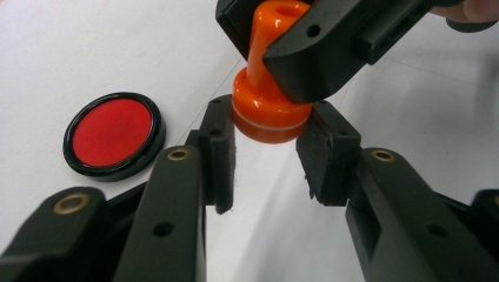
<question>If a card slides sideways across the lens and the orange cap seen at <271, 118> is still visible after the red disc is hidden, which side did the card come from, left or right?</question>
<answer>left</answer>
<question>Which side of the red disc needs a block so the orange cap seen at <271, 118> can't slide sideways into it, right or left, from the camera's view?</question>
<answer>right</answer>
